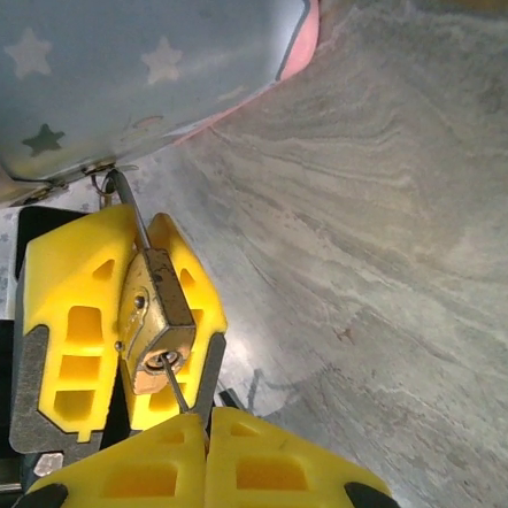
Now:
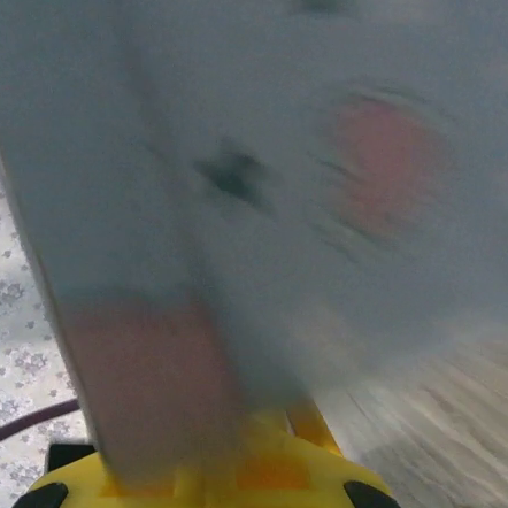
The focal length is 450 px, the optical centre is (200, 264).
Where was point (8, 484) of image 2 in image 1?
out of view
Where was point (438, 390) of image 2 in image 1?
[305, 209]
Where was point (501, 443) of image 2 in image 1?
[353, 234]
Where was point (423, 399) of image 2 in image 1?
[298, 230]
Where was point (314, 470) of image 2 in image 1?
on the gripper
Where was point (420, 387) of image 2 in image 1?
[294, 218]
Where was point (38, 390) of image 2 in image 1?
out of view
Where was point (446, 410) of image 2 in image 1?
[314, 229]
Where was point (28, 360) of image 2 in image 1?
out of view
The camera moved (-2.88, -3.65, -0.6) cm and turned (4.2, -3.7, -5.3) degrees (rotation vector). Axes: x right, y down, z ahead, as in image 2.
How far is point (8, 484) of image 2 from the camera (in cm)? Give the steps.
Same point in image 1: out of view, so can't triangulate
Depth ≈ 71.0 cm
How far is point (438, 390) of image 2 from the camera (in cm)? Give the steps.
Same point in image 1: (305, 209)
Lens distortion: small
Without the rotation = (305, 209) rotated by (-4.2, 3.7, 5.3) degrees = (339, 253)
Parallax in y = 253 - 390 = -137 px
Pixels from centre = 253 - 264 = -11 px
Depth = (focal length × move down - pixels from centre × move ahead) / parallax = (450 × (-3.65) - (-11) × (-0.6)) / (-137) = (-1642.5 - 6.6) / (-137) = -1649.1 / (-137) = 12.0 cm
